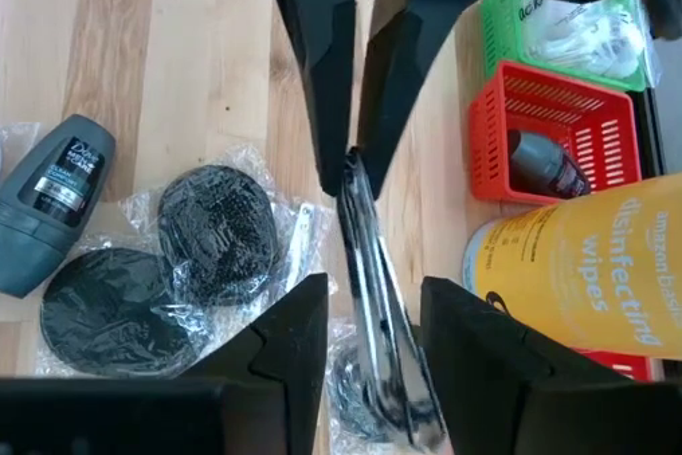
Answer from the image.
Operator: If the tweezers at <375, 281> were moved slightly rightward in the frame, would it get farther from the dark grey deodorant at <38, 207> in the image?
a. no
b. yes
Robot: b
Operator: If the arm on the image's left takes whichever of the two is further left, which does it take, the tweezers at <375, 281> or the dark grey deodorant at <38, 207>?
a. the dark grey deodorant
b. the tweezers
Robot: a
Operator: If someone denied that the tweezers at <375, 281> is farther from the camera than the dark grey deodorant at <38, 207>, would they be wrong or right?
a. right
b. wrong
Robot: a
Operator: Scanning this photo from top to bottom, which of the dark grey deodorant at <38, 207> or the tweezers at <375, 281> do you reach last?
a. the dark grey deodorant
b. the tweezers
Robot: b
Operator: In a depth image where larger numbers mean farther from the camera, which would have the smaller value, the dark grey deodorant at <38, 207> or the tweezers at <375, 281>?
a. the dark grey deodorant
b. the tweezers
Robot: b
